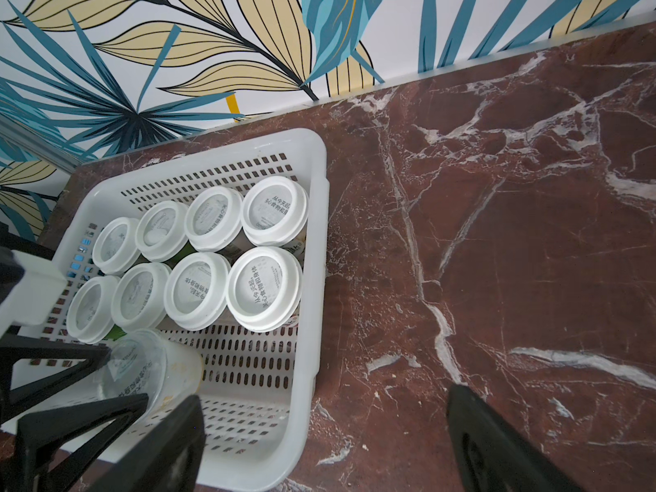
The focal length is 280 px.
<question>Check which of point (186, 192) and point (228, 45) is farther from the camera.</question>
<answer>Point (228, 45) lies farther out.</answer>
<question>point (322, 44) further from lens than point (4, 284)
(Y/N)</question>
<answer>Y.</answer>
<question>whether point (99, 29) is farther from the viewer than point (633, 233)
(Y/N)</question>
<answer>Y.</answer>
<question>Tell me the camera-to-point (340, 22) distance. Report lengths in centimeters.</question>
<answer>The camera is 36.4 cm from point (340, 22).</answer>
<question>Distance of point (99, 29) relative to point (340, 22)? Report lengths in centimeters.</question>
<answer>Roughly 35.8 cm in a straight line.</answer>
